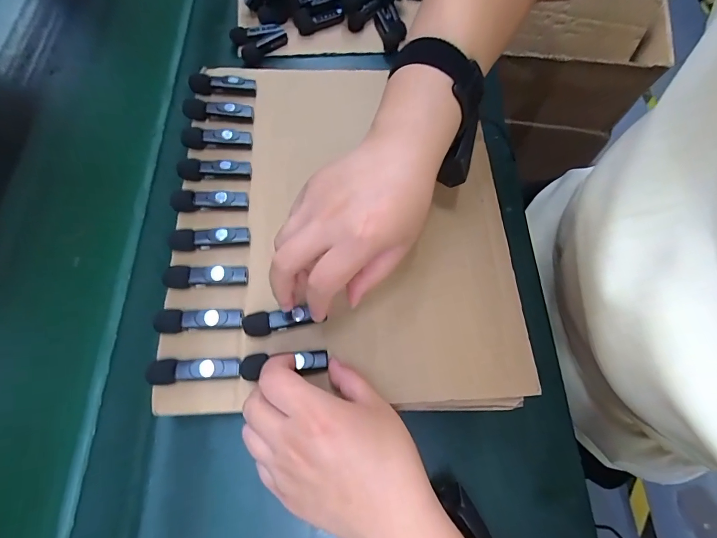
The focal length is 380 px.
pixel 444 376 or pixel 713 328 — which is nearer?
pixel 713 328

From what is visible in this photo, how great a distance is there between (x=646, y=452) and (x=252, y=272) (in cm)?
40.7

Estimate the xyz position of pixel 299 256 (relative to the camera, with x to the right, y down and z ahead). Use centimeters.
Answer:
(-3.8, -0.8, 23.8)

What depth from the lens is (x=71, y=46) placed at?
1.907 ft

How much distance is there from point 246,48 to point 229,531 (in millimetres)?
513

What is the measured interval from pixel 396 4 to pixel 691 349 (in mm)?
534

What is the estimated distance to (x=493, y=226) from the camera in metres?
0.372

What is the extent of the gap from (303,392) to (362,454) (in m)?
0.049

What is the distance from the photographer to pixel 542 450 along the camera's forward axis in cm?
32.8

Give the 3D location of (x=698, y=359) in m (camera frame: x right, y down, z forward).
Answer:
(0.185, 0.049, 0.204)

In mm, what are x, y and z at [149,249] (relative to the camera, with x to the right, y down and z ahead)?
(-215, -20, 386)

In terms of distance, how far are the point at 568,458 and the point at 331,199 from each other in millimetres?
300

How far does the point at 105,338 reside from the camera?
0.344 metres

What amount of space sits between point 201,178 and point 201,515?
280 millimetres

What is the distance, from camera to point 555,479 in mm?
318

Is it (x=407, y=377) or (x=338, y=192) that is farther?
(x=407, y=377)

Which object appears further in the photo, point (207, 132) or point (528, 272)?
point (528, 272)

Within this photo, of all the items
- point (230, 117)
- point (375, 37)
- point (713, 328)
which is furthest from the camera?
point (375, 37)

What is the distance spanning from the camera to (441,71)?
0.825ft

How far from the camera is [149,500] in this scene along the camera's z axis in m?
0.292

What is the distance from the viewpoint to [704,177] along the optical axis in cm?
20.9

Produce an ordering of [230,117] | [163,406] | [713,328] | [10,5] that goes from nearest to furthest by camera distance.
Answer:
1. [713,328]
2. [163,406]
3. [230,117]
4. [10,5]

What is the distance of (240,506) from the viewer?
0.295 metres
